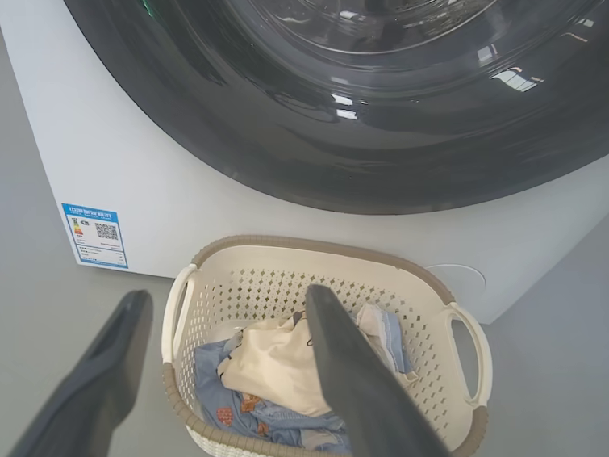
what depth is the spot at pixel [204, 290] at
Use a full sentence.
The photo places the spot at pixel [204, 290] at a depth of 42.6 cm.
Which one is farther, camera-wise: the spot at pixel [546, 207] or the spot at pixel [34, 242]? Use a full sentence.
When the spot at pixel [546, 207] and the spot at pixel [34, 242] are compared by camera distance, the farther is the spot at pixel [34, 242].
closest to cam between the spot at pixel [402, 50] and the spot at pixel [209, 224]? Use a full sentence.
Comparing the spot at pixel [402, 50] and the spot at pixel [209, 224], the smaller distance from the camera belongs to the spot at pixel [402, 50].
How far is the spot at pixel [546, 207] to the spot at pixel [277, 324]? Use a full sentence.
The 3D distance between the spot at pixel [546, 207] and the spot at pixel [277, 324] comes to 28.7 cm.
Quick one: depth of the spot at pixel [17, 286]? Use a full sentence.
Measured from the camera, the spot at pixel [17, 286] is 46.9 cm away.
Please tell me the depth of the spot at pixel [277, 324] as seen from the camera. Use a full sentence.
Seen from the camera, the spot at pixel [277, 324] lies at a depth of 42.9 cm.
